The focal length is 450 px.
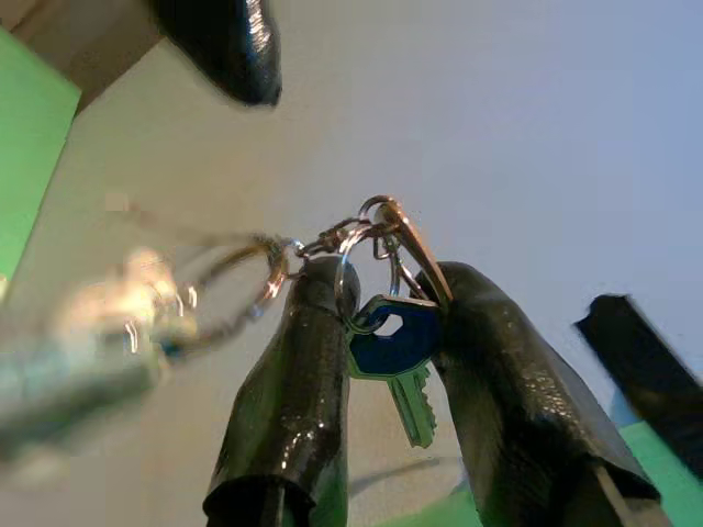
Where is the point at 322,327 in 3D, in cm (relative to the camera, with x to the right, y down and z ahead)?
(-0.5, 1.1, 7.0)

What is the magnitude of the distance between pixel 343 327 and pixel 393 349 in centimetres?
1.9

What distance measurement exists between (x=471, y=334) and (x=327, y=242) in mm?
34

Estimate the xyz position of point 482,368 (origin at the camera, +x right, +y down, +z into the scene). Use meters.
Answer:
(0.019, 0.016, 0.066)

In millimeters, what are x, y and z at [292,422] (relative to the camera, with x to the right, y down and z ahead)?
(-8, 21, 58)

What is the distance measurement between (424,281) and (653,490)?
0.150 feet

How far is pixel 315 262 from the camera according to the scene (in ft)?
0.28

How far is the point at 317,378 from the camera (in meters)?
0.06

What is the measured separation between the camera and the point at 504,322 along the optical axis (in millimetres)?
69

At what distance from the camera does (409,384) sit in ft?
0.31

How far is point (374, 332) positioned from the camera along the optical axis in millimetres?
87

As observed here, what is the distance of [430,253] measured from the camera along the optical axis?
0.08 m

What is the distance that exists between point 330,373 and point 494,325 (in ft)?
0.09

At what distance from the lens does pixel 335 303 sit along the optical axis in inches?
3.06

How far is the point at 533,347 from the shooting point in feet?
0.21

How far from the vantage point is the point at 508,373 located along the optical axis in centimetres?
6.2
